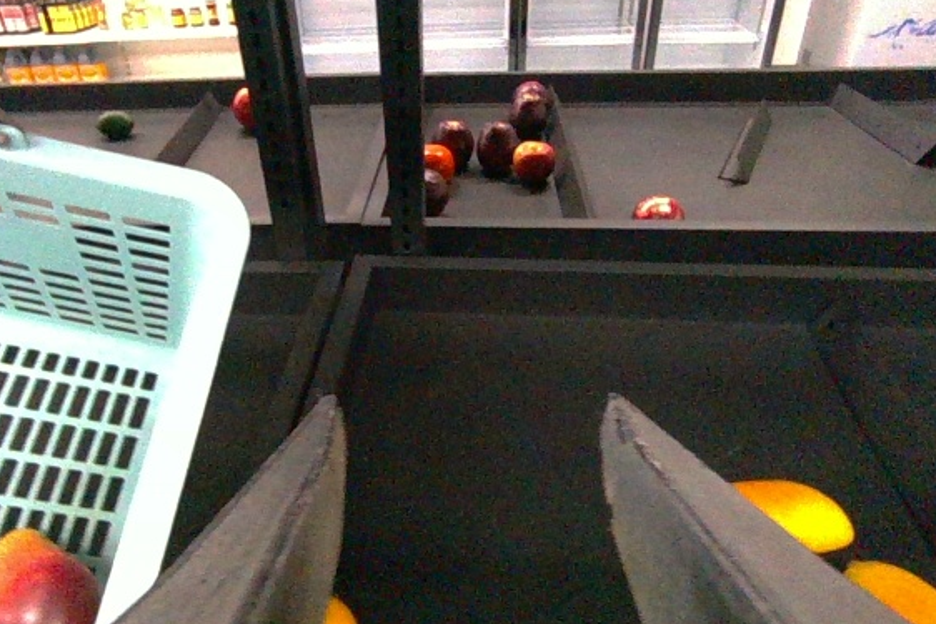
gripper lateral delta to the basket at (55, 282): left by 23.0 cm
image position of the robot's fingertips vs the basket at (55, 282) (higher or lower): lower
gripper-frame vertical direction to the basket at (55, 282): down
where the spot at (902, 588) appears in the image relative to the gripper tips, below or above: below
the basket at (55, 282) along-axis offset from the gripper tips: 27.9 cm
